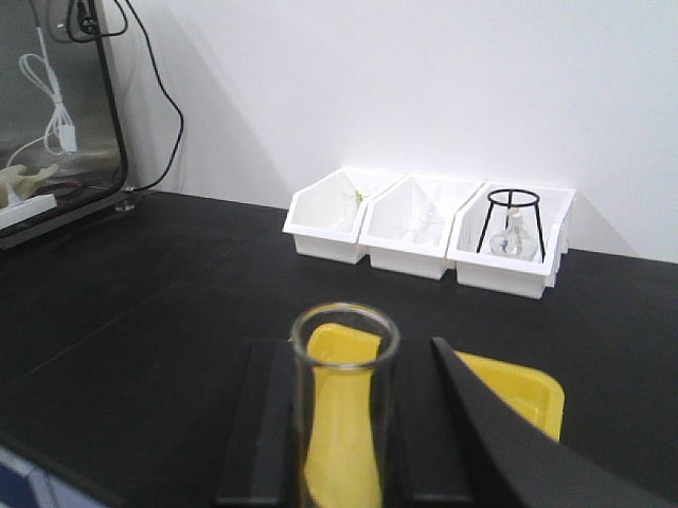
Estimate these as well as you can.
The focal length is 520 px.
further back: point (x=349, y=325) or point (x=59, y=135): Point (x=59, y=135)
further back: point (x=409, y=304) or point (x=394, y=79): Point (x=394, y=79)
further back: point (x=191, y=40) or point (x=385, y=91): Point (x=191, y=40)
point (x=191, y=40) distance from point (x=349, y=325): 125.2 cm
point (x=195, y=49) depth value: 121.7 cm
